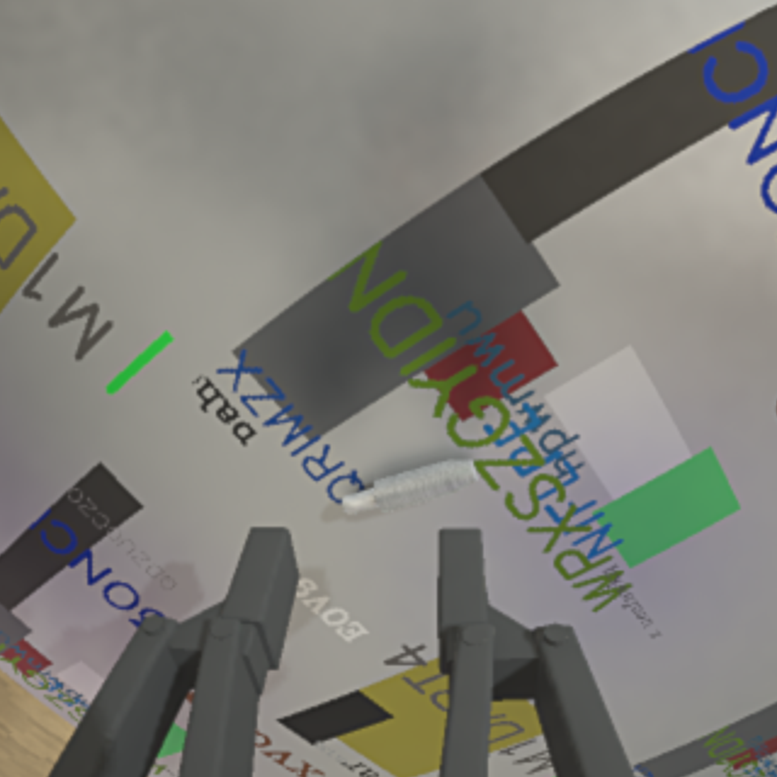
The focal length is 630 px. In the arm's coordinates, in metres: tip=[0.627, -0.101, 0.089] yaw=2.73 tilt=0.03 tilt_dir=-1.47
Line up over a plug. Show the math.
Plug: pixel (413, 486)
Where the gripper would land: (381, 466)
Gap right in the picture: about 0.010 m
Gap up in the picture: about 0.000 m
Picture right, in the arm's axes = (cos(yaw), sin(yaw)) = (cos(2.73), sin(2.73)) = (-0.916, 0.400)
Picture up, in the arm's axes = (-sin(yaw), cos(yaw)) = (-0.400, -0.916)
Move = gap right * picture right + gap up * picture up = 0.010 * (-0.916, 0.400) + 0.000 * (-0.400, -0.916) = (-0.009, 0.004) m
Goal = tip + move = (0.627, -0.101) + (-0.009, 0.004) = (0.618, -0.097) m
Distance to move = sqrt((-0.009)^2 + 0.004^2) = 0.010 m
Lined up to begin with (within 0.02 m)? 0.010 < 0.02, so yes
